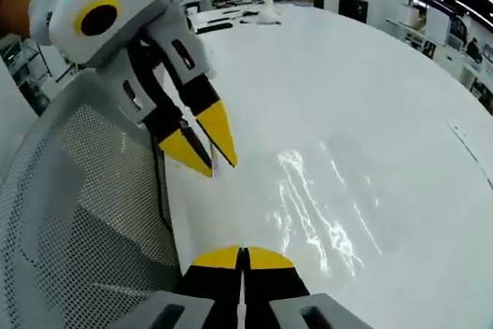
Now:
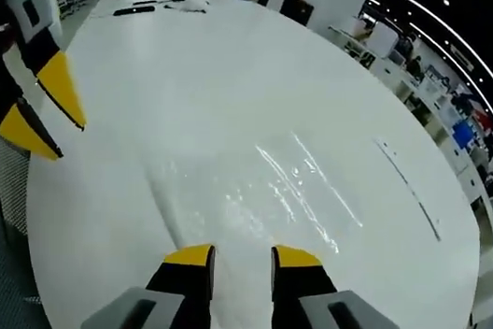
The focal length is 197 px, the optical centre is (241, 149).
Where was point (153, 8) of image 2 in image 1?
[231, 25]
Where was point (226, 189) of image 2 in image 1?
[351, 163]
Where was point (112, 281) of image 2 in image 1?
[269, 241]
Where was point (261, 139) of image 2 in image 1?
[366, 126]
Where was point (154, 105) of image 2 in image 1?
[278, 104]
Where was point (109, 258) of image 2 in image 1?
[267, 221]
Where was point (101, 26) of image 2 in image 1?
hidden
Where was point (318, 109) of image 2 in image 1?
[401, 101]
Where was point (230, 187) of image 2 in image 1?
[353, 161]
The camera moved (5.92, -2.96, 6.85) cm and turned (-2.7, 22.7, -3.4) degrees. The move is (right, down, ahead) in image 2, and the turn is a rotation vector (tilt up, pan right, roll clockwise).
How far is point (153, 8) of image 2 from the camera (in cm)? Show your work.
In image 1: (231, 25)
Lens distortion: too large to triangulate
Estimated depth ≈ 57.0 cm
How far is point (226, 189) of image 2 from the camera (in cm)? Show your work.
In image 1: (351, 163)
Lens distortion: too large to triangulate
Estimated depth ≈ 20.0 cm
